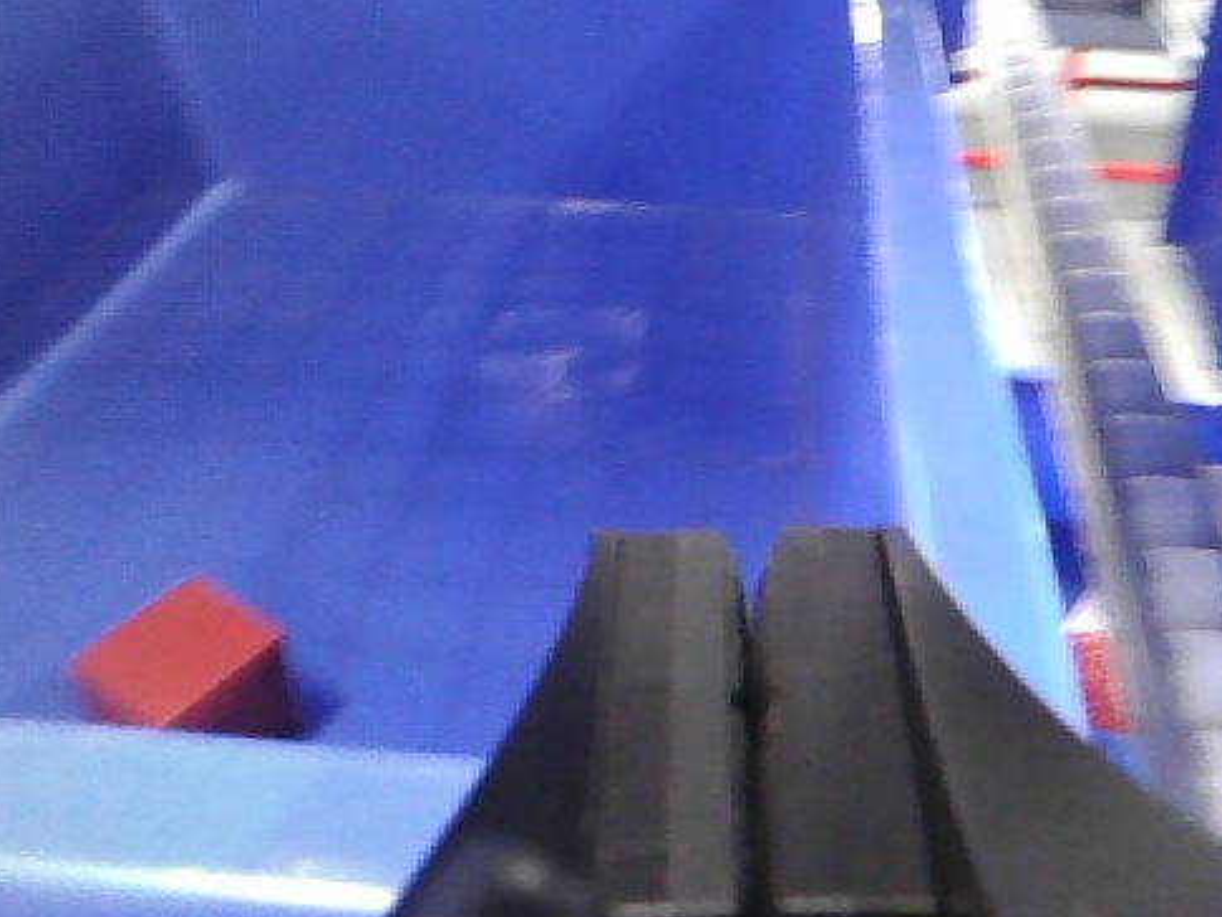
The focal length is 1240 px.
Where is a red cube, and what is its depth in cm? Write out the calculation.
Position in the image: (195, 661)
Endpoints: (93, 646), (284, 660)
Span in the image = √((284 − 93)² + (660 − 646)²) = 192 px
Real span ≈ 4.6 cm
Depth = focal length × real span / span in the image = 1240 × 4.6 / 192 = 29.7 cm
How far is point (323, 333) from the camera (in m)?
0.495
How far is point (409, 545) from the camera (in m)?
0.394
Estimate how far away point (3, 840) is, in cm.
13.9
